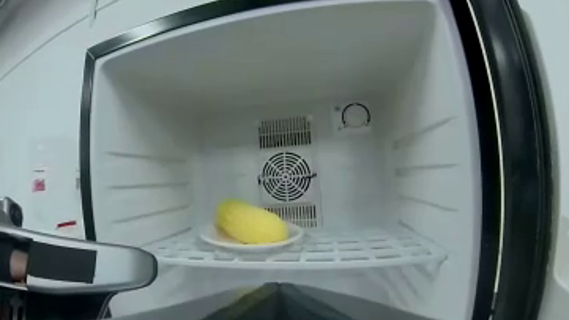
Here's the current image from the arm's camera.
The round fan vent at (286,174) is approximately 8.2 cm in width.
The image puts the round fan vent at (286,174) at a depth of 39.4 cm.
